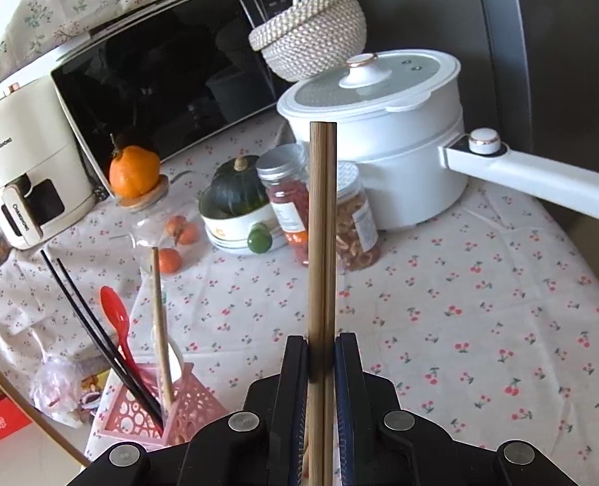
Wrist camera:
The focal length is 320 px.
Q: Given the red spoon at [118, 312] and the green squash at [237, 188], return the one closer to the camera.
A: The red spoon
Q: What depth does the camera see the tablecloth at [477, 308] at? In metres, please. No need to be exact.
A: 0.36 m
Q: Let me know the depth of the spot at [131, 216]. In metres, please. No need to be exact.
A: 0.54 m
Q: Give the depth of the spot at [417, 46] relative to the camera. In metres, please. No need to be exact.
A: 0.66 m
